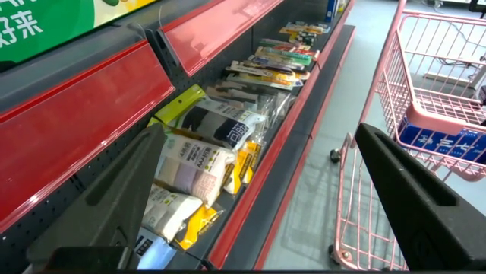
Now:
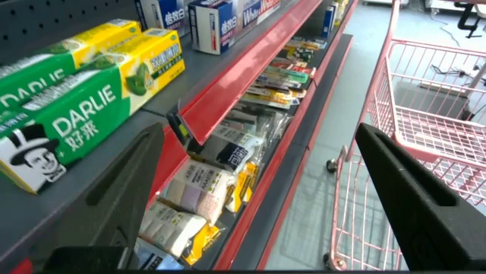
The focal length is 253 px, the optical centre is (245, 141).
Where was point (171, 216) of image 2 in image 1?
[164, 196]
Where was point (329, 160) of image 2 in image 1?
[332, 150]
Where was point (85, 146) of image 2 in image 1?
[20, 46]
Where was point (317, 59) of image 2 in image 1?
[320, 43]
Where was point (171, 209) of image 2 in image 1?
[163, 190]
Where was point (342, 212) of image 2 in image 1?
[346, 203]
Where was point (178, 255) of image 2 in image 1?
[170, 238]
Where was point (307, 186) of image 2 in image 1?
[310, 176]
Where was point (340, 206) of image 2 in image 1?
[344, 197]
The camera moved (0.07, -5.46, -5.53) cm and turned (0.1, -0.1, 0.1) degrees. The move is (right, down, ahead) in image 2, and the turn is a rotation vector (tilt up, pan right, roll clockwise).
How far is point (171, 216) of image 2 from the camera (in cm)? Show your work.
Same point in image 1: (164, 196)
Lens distortion: small
Without the rotation = (164, 196) rotated by (-0.1, 0.1, -0.1) degrees = (165, 197)
Shift in y = 197 - 216 = -19 px
Pixels from centre = 197 - 141 = 56 px
Depth = (focal length × move down - pixels from centre × move ahead) / shift = (253 × (-5.46) - 56 × (-5.53)) / (-19) = (-1381.38 - (-309.68)) / (-19) = -1071.7 / (-19) = 56.4 cm
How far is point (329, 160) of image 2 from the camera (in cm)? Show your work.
Same point in image 1: (332, 150)
Lens distortion: small
Without the rotation = (332, 150) rotated by (-0.1, 0.1, -0.1) degrees = (333, 150)
Shift in y = 150 - 160 = -10 px
Pixels from centre = 150 - 141 = 9 px
Depth = (focal length × move down - pixels from centre × move ahead) / shift = (253 × (-5.46) - 9 × (-5.53)) / (-10) = (-1381.38 - (-49.77)) / (-10) = -1331.61 / (-10) = 133.2 cm
